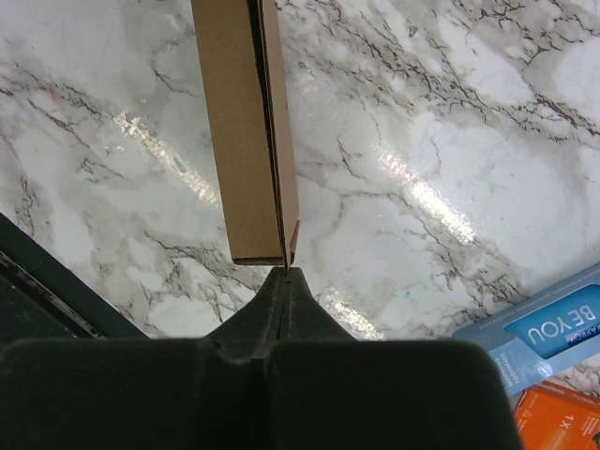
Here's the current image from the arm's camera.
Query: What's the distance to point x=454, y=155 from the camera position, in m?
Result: Roughly 0.237 meters.
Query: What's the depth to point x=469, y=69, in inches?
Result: Point x=469, y=69 sits about 8.9 inches away.
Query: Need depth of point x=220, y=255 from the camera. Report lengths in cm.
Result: Looks like 25.5 centimeters.
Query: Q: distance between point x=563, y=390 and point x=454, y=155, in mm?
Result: Just about 186 millimeters.
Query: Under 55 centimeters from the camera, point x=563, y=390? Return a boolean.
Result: true
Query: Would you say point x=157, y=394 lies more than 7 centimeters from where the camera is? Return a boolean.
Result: false
